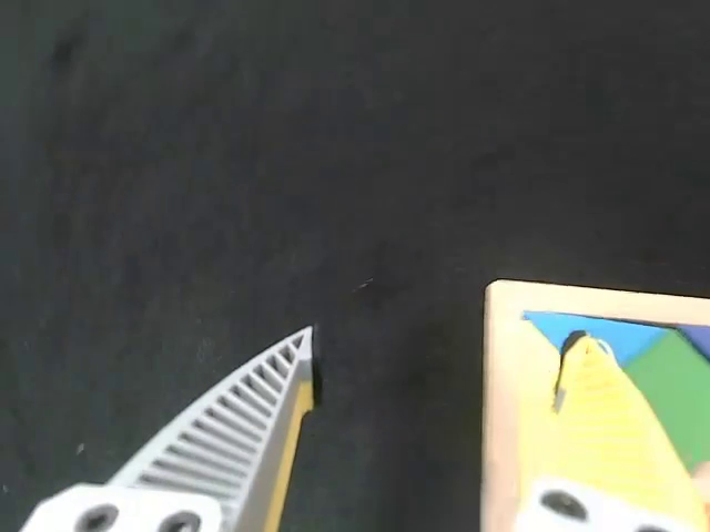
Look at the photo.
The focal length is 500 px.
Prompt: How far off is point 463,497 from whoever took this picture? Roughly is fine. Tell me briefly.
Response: Point 463,497 appears at a camera distance of 0.16 meters.

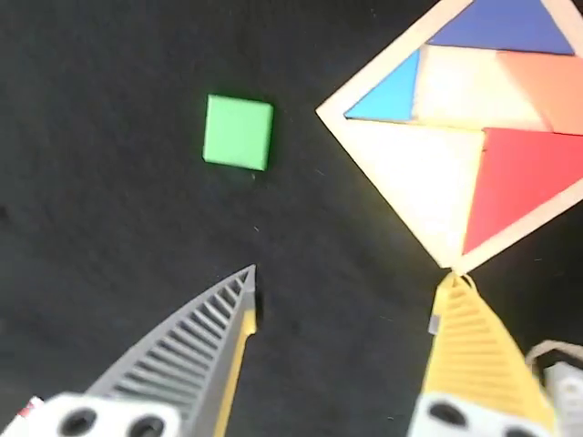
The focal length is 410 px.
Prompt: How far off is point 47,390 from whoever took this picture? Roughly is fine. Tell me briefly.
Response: Point 47,390 appears at a camera distance of 0.31 meters.

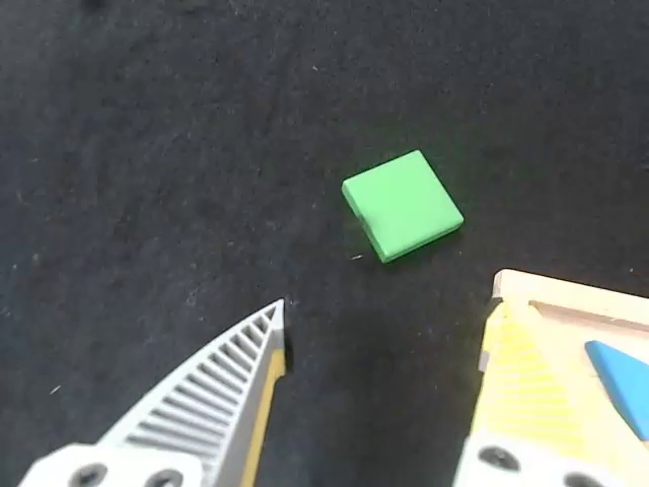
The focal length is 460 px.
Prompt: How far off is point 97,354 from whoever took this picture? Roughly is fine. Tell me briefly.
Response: Point 97,354 appears at a camera distance of 0.16 meters.

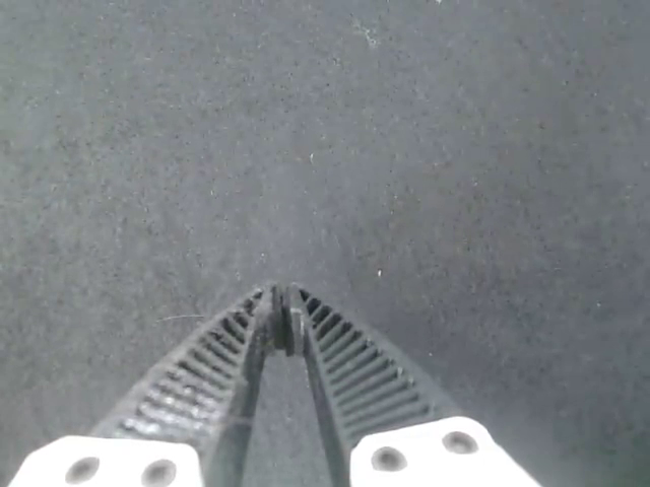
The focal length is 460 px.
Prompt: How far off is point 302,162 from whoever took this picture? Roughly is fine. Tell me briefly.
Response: Point 302,162 appears at a camera distance of 0.16 meters.

